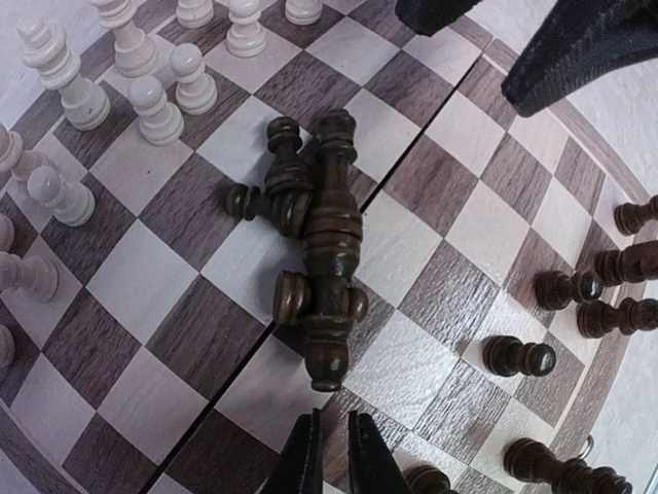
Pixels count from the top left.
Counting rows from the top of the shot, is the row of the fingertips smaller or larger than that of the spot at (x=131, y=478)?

Smaller

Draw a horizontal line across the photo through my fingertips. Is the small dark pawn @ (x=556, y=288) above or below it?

Above

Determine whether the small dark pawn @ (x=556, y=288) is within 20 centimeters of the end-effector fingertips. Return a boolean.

True

